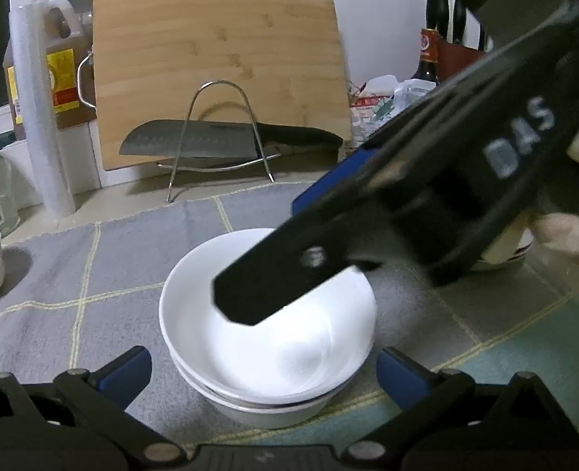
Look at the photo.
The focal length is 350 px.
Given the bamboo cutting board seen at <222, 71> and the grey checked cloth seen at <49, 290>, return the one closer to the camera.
the grey checked cloth
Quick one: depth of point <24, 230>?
0.375 m
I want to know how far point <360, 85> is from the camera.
0.571 m
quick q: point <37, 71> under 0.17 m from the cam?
no
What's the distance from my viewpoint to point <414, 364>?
0.113 m
